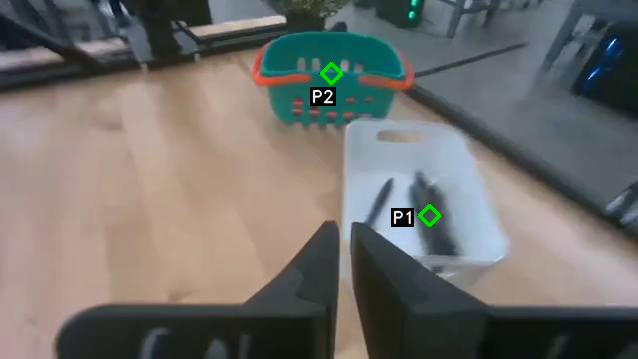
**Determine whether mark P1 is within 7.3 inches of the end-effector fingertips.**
no

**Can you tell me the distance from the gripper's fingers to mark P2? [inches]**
14.8 inches

